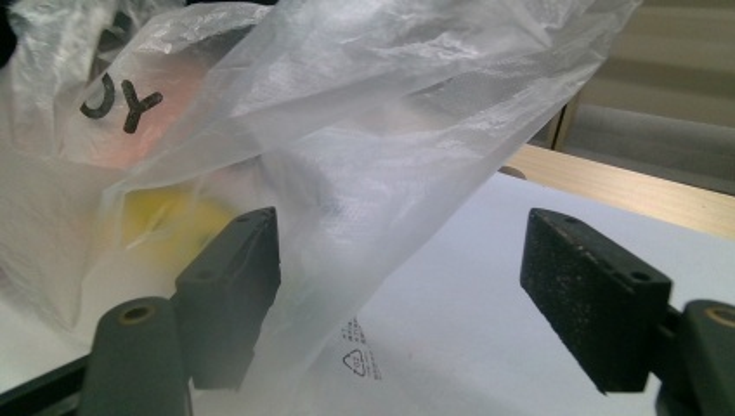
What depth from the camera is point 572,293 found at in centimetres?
8.2

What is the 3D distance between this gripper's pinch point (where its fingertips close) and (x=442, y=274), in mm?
216

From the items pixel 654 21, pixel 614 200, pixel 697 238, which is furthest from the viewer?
pixel 654 21

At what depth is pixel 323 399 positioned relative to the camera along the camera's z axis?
0.806 ft

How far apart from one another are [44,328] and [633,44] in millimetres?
1569

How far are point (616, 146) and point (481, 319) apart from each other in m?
1.582

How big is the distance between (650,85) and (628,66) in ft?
0.319

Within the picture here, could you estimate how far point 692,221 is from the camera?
365mm

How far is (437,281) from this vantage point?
12.23 inches

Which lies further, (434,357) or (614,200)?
(614,200)

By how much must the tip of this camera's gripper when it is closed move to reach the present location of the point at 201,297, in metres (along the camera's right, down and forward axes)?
(-0.038, 0.009, -0.046)

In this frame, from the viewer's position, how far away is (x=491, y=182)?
397 mm

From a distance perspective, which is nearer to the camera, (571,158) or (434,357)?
(434,357)

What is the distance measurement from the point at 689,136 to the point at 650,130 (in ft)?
0.392

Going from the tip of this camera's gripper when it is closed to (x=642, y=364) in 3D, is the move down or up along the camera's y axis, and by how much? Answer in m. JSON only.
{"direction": "down", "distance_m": 0.023}

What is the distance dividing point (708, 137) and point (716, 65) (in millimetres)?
351

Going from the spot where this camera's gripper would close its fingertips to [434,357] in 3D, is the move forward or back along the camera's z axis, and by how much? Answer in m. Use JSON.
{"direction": "forward", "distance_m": 0.153}

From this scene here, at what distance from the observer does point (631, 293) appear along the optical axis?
6.7cm

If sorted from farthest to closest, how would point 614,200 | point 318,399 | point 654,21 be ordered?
point 654,21 > point 614,200 > point 318,399

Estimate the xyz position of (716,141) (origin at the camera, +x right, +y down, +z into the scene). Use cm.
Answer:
(126.4, -23.9, 135.3)

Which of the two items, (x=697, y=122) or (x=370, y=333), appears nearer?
(x=370, y=333)

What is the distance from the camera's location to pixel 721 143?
1346 millimetres

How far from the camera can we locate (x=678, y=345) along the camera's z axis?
0.202 ft

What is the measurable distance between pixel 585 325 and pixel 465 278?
0.776 ft

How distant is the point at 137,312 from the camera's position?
0.208ft

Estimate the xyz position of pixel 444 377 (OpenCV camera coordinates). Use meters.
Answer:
(0.053, 0.115, 0.255)

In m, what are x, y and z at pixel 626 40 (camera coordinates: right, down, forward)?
(0.839, -0.539, 1.206)
